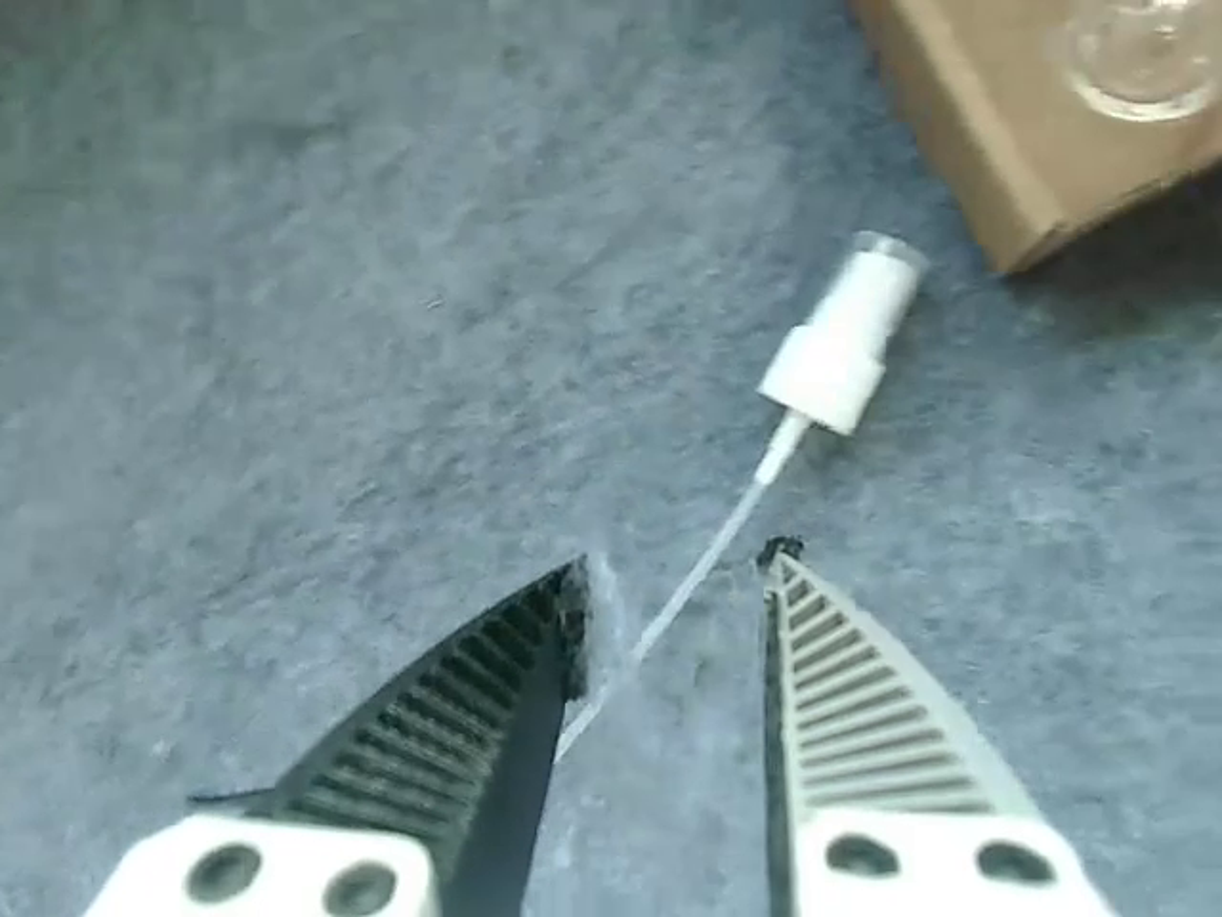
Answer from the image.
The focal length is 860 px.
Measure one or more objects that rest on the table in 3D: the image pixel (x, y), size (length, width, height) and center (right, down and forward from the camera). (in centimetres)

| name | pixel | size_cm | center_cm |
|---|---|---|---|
| white spray pump | [825, 371] | [13.4, 2.2, 1.7] | [3.2, 1.1, 20.1] |

